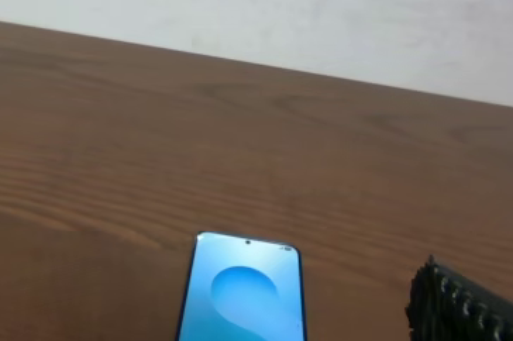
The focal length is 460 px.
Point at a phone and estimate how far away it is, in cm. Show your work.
Pixel: (243, 333)
Edge pixels: (183, 305), (303, 305)
Size in pixels = 303 - 183 = 120 px
Real size ≈ 7.4 cm
Distance = focal length · real size / size in pixels = 460 · 7.4 / 120 = 28.4 cm
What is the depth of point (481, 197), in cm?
41.6
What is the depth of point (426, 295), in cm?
8.9
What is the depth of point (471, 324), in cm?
7.5
